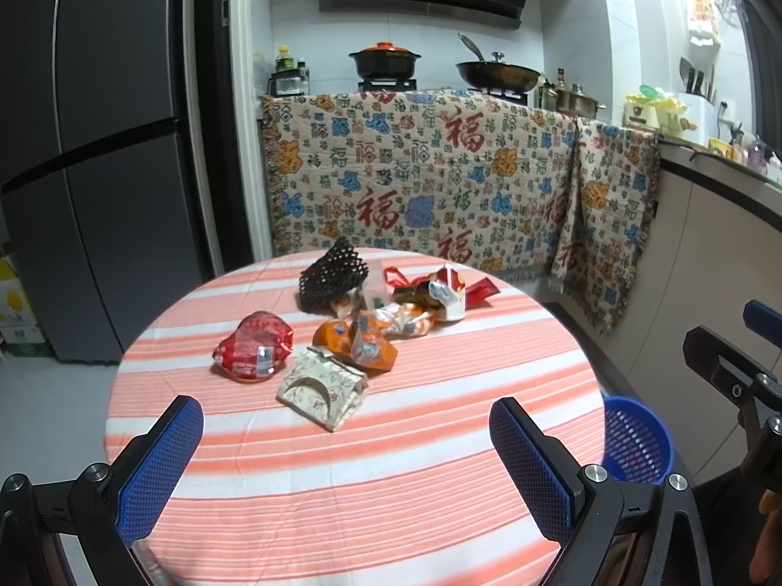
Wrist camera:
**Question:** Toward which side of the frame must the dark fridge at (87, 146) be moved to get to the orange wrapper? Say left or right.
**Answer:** right

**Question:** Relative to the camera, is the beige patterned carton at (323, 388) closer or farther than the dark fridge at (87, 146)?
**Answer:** closer

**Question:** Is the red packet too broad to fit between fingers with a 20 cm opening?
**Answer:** nope

